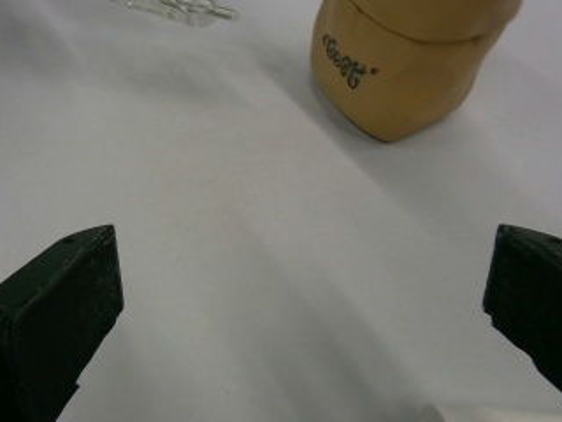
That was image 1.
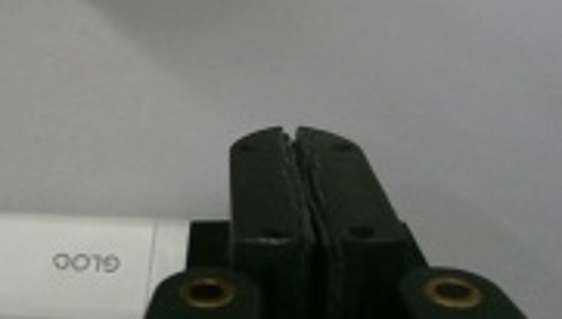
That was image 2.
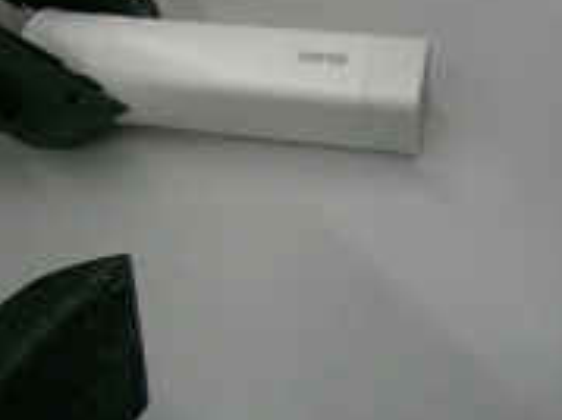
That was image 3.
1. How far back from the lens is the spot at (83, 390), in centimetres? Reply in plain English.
Roughly 7.9 cm.
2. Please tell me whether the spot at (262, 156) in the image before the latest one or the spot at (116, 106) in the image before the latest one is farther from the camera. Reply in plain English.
It's the spot at (116, 106) in the image before the latest one.
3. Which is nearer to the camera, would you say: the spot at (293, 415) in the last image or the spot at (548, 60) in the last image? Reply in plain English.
Closer: the spot at (293, 415) in the last image
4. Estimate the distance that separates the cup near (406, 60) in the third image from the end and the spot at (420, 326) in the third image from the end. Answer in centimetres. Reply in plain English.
The distance is about 10.5 cm.
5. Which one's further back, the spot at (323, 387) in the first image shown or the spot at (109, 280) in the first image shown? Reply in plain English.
It would be the spot at (323, 387) in the first image shown.
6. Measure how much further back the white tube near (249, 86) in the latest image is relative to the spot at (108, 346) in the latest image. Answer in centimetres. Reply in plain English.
Depth difference is 6.7 cm.
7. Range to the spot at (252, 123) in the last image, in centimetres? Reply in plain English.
The camera is 15.7 cm from the spot at (252, 123) in the last image.
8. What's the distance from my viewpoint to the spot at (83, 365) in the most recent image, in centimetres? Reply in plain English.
It's roughly 7.9 cm from the lens.
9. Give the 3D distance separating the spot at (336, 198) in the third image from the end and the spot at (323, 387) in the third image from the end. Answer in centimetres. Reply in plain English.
About 8.2 cm.
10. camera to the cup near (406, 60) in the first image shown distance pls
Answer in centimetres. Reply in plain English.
Its depth is about 15.5 cm.
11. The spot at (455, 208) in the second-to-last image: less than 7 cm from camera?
no
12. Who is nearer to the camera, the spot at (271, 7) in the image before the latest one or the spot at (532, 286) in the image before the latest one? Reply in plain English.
The closer one is the spot at (532, 286) in the image before the latest one.
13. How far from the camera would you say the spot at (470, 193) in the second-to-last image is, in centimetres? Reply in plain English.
The spot at (470, 193) in the second-to-last image sits about 13.2 cm away.
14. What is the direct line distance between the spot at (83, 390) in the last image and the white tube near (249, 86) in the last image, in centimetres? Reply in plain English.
About 8.7 cm, straight-line.
